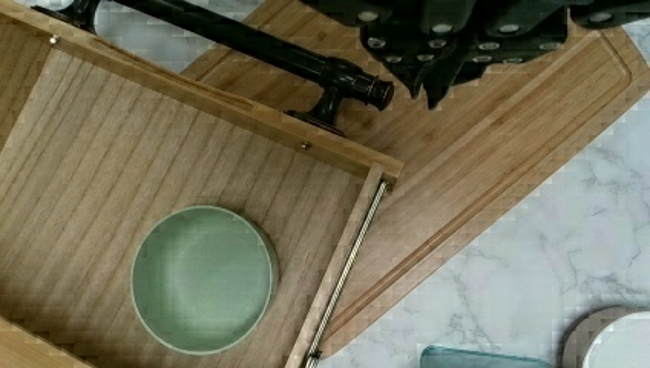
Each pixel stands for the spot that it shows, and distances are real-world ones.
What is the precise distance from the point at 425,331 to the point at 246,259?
173mm

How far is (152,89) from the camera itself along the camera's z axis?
440mm

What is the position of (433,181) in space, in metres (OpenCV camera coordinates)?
(0.091, 0.002, 0.427)

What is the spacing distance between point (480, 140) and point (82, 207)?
0.37 m

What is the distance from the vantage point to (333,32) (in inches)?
17.75

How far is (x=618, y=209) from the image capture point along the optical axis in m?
0.42

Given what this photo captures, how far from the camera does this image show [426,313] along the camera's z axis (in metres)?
0.43

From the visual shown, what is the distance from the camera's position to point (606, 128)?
1.385 feet

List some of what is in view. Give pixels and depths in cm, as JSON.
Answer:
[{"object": "pale green bowl", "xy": [203, 278], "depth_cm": 41.5}, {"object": "brown cutting board", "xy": [491, 154], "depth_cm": 42.6}, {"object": "drawer", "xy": [92, 144], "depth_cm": 44.2}]

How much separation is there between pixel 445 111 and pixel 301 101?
134mm

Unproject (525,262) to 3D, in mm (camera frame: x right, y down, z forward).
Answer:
(172, 75, 423)

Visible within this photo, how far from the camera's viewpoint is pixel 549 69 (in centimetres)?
43.1

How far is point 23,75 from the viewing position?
444 mm

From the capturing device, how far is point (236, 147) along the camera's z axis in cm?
42.7

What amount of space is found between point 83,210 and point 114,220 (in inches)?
1.25
